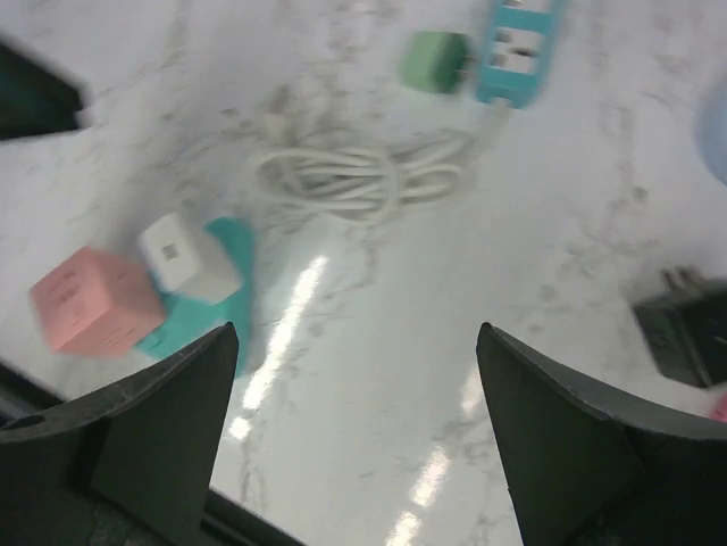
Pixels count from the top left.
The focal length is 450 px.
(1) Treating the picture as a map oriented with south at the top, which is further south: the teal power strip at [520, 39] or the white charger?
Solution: the teal power strip
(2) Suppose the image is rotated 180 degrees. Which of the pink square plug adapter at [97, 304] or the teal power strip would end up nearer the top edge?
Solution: the pink square plug adapter
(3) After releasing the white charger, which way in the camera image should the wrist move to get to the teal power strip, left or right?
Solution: right
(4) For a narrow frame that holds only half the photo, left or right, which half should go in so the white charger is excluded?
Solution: right
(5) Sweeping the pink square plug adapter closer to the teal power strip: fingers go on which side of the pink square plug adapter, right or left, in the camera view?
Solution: left
